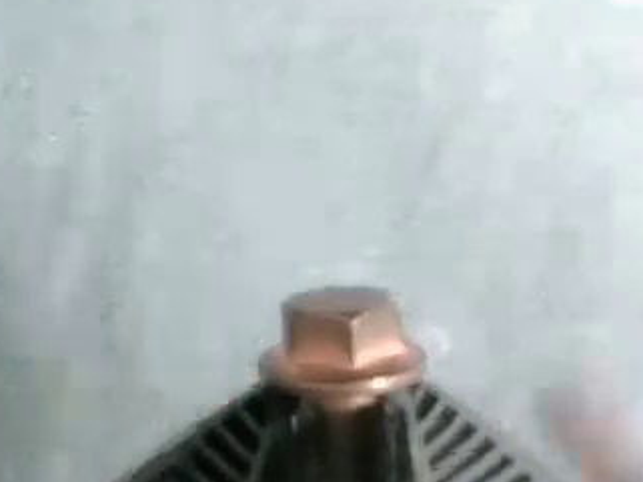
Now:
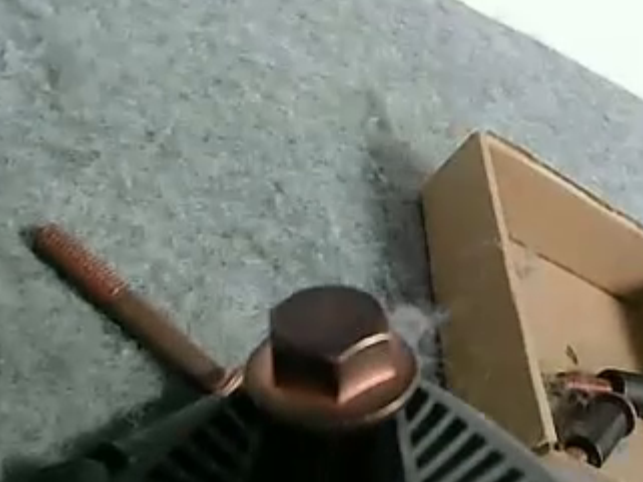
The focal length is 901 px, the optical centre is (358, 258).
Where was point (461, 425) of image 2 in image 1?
on the gripper
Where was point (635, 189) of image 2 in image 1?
out of view
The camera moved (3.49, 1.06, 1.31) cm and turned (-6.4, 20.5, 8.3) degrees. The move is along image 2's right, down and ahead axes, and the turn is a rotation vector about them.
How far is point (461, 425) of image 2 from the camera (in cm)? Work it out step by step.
In image 1: it moves with the camera, so can't triangulate
Estimated depth ≈ 11.2 cm
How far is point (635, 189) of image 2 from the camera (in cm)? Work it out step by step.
In image 1: out of view, so can't triangulate
Estimated depth ≈ 54.2 cm
